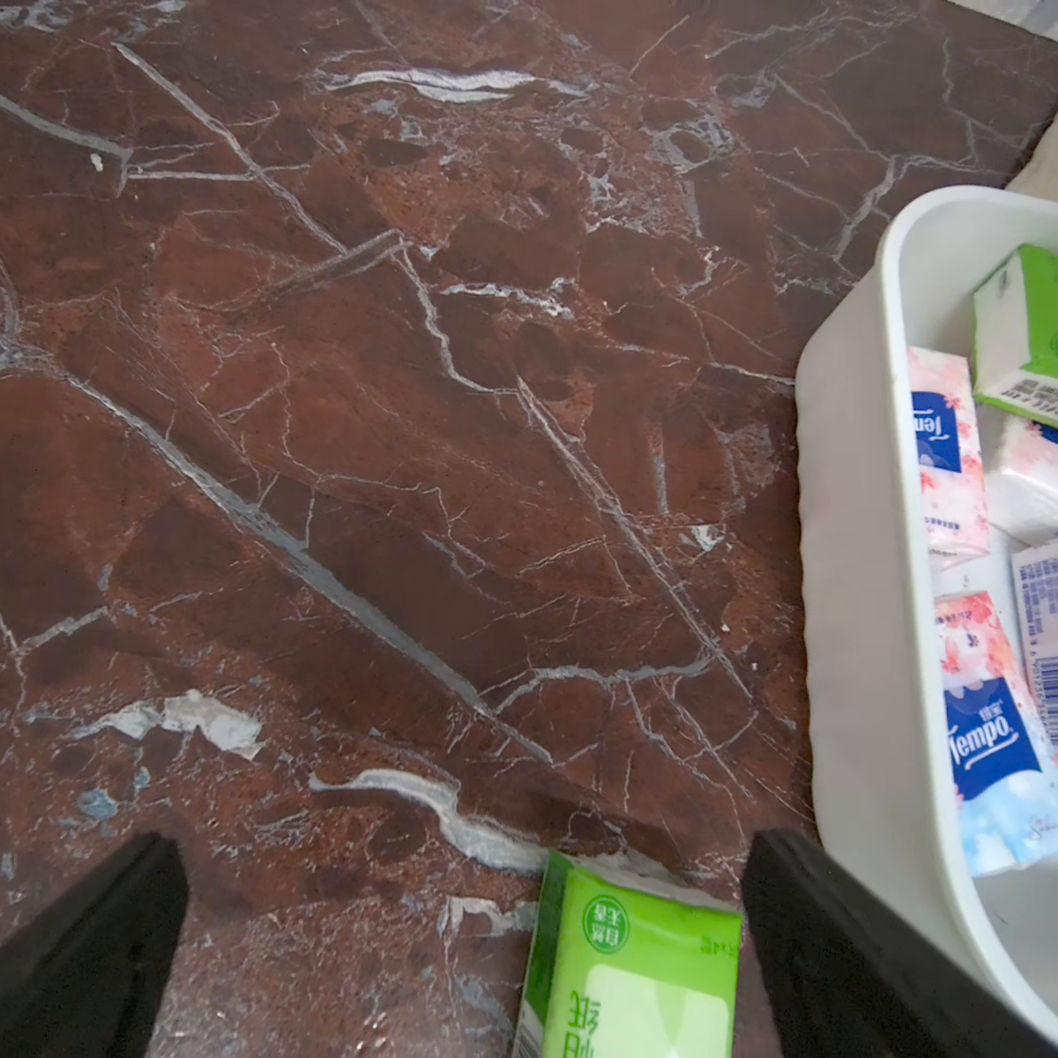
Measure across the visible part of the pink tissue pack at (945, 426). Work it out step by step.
Actual size ≈ 7.6 cm
Opposite edges: (938, 352), (960, 560)
Apparent size = √((960 - 938)² + (560 - 352)²) = 209 px
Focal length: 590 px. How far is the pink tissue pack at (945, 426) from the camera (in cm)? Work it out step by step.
Depth = focal length × actual size / apparent size = 590 × 7.6 / 209 = 21.5 cm
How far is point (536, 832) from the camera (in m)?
0.188
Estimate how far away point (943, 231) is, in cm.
21.8
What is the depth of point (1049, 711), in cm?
21.0
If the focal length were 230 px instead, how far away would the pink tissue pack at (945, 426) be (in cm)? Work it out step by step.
Depth = focal length × actual size / apparent size = 230 × 7.6 / 209 = 8.4 cm
